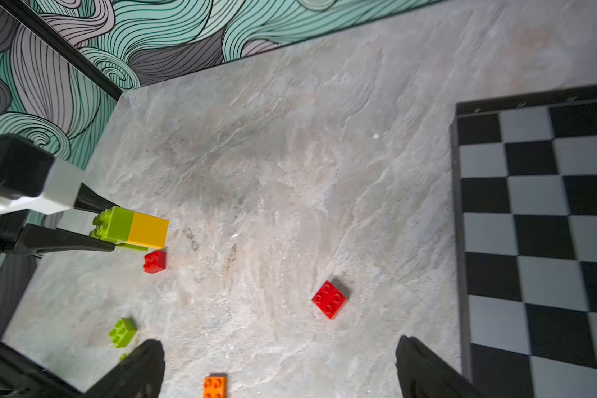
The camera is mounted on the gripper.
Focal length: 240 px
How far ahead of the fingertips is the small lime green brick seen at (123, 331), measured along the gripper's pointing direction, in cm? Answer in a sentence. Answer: Along where the gripper points, the separation between its tips and the small lime green brick seen at (123, 331) is 22.7 cm.
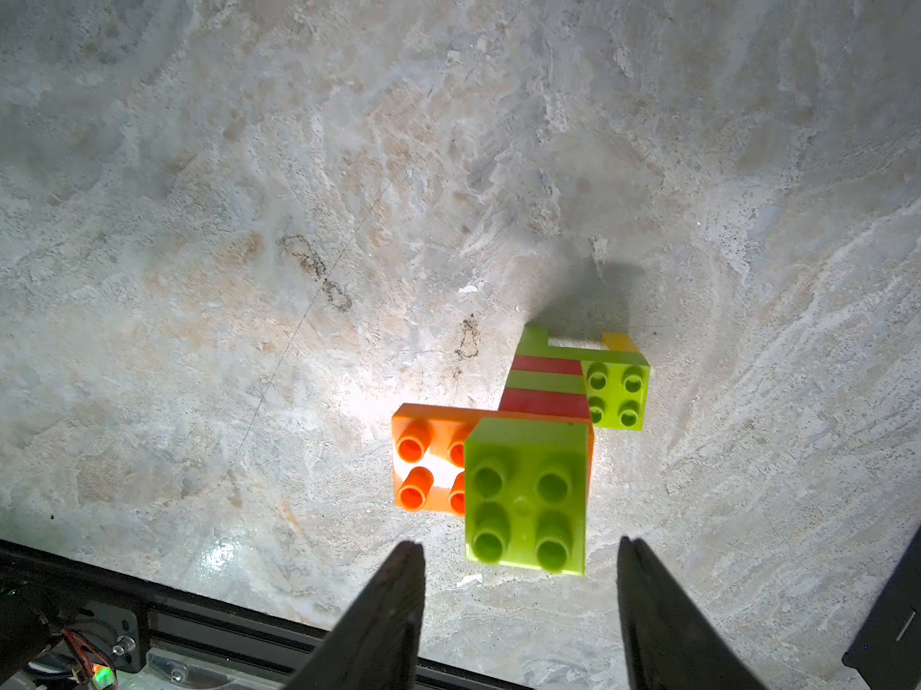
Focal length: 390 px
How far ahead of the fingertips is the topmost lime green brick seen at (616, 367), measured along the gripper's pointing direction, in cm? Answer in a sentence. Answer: Along where the gripper points, the separation between its tips and the topmost lime green brick seen at (616, 367) is 9.7 cm.
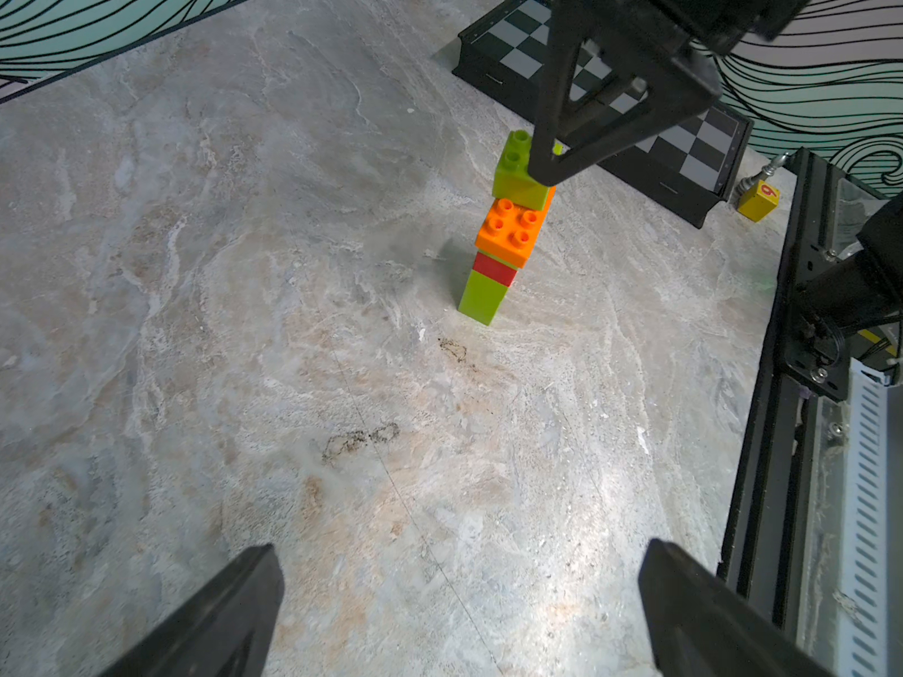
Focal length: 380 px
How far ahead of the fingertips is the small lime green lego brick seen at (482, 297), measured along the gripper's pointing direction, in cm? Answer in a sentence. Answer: Along where the gripper points, the separation between its tips and the small lime green lego brick seen at (482, 297) is 22.6 cm.
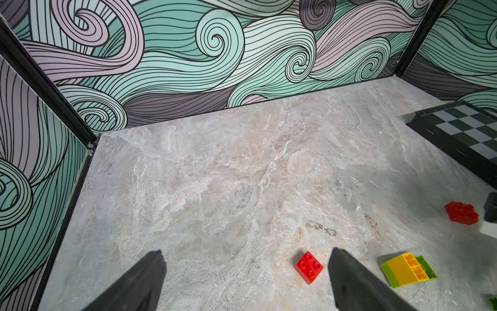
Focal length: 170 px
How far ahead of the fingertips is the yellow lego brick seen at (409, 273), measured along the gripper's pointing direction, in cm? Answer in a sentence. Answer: Along where the gripper points, the separation between its tips and the yellow lego brick seen at (409, 273) is 9.7 cm.
